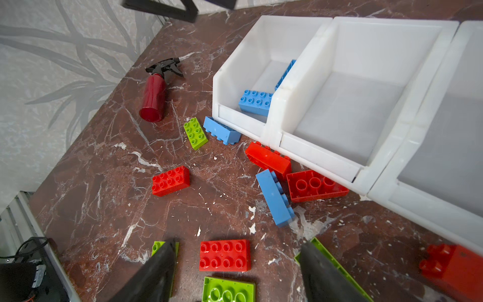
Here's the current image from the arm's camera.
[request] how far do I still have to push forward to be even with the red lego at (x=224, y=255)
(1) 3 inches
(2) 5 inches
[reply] 1
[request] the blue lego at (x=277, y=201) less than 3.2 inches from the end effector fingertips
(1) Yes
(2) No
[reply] 2
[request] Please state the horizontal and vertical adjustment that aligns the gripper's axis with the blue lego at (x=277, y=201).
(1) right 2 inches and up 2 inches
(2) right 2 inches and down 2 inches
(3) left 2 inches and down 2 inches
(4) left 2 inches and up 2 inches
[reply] 2
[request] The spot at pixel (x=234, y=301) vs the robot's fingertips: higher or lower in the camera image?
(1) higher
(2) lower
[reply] 2
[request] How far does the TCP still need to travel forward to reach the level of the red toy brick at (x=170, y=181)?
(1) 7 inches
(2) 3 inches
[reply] 1
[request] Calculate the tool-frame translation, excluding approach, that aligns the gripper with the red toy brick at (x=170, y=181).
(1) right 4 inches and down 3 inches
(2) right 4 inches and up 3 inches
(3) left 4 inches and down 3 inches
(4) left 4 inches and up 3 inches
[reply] 3
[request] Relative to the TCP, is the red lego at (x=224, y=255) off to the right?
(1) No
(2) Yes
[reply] 1
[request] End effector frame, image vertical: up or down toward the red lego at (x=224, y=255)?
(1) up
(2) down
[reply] 2
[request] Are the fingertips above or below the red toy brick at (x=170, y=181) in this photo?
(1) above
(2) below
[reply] 2
